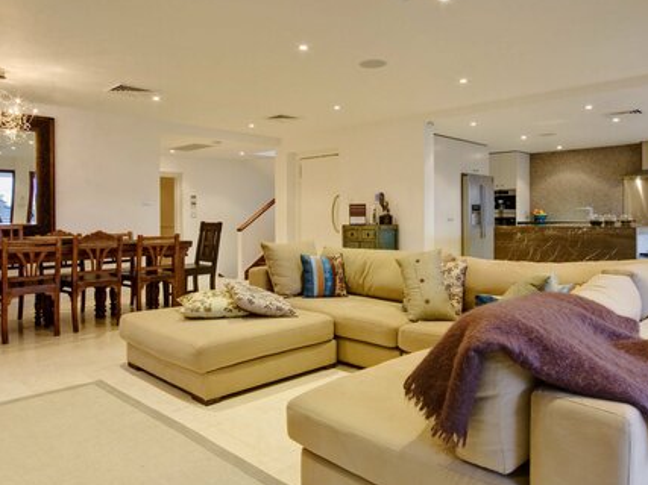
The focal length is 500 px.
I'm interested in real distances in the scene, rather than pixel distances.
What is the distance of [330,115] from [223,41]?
3.03 meters

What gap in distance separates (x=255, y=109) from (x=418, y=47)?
3.00 meters

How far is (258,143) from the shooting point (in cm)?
866

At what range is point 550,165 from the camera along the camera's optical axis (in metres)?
9.73

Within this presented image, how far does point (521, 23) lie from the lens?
3513 millimetres

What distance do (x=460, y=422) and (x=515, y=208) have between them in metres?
9.11

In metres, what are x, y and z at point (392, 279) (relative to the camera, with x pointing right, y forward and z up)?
(0.53, 3.83, -0.28)

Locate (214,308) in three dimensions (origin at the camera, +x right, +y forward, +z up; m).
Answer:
(-0.72, 3.38, -0.43)

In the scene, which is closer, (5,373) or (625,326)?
(625,326)

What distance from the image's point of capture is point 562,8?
10.7 feet

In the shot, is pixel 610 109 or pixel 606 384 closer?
pixel 606 384

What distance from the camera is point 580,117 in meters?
6.42

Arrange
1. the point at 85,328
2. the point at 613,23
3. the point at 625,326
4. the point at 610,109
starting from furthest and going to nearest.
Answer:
the point at 610,109
the point at 85,328
the point at 613,23
the point at 625,326

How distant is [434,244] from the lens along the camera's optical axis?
7258 mm

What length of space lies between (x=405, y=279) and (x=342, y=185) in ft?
15.2

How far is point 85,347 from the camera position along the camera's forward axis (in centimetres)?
419

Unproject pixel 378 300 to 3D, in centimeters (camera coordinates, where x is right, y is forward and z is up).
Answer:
(43, 388, -45)

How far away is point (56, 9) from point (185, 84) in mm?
1924

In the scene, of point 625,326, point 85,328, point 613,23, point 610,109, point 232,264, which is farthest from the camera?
point 232,264

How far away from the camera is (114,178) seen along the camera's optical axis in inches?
271

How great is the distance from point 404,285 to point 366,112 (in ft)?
12.5

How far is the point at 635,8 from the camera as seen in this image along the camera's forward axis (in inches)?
127

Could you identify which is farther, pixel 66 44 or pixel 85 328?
pixel 85 328
